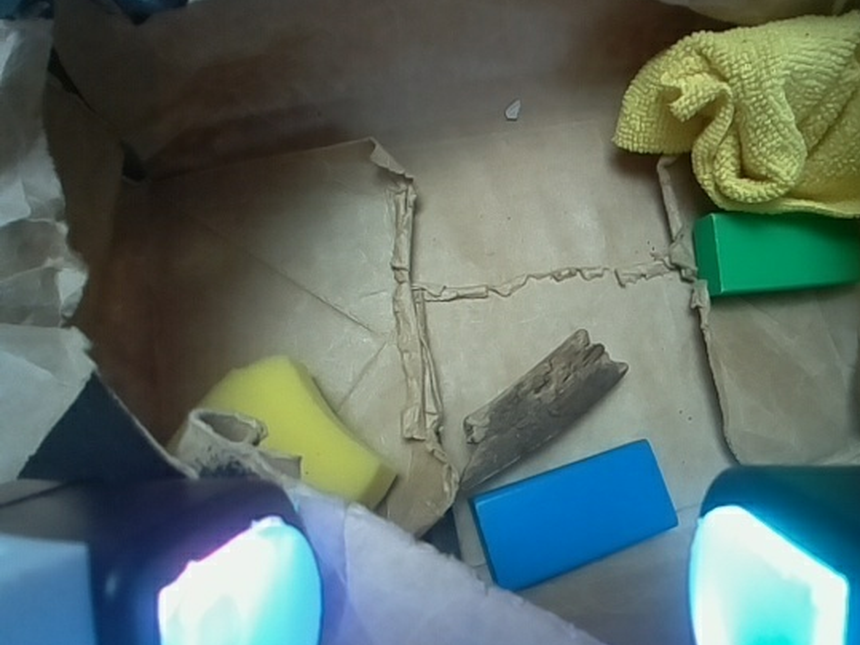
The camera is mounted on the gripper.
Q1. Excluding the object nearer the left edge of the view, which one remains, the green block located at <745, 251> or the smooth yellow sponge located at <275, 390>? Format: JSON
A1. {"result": "the green block"}

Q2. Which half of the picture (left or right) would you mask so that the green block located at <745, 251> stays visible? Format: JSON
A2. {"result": "left"}

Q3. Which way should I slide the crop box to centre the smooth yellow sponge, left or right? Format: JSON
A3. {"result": "left"}

